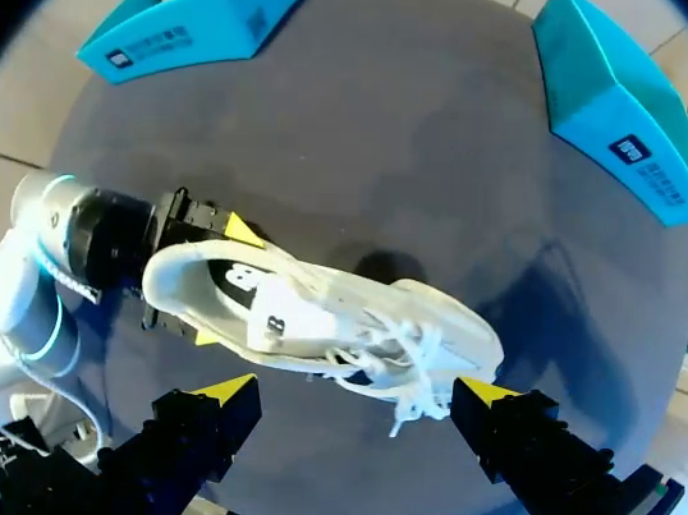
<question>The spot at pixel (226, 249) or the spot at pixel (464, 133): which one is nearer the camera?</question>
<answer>spot at pixel (226, 249)</answer>
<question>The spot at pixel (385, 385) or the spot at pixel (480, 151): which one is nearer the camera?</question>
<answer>spot at pixel (385, 385)</answer>
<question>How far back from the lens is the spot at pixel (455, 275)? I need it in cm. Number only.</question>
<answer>24.7</answer>
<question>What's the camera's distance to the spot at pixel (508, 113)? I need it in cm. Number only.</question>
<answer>25.5</answer>
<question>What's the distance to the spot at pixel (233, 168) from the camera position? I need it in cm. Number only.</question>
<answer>26.8</answer>
